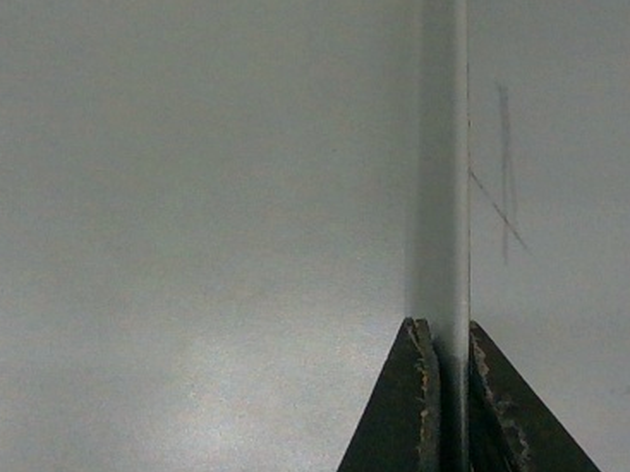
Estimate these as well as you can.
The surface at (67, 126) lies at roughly 13.6 cm from the camera.
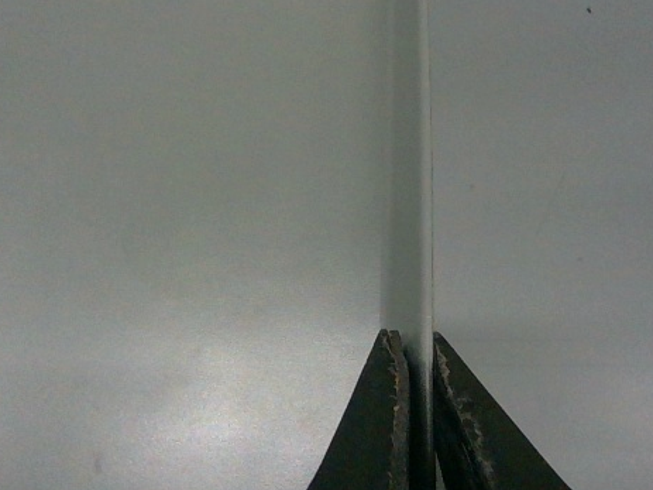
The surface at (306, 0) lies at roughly 14.8 cm from the camera.
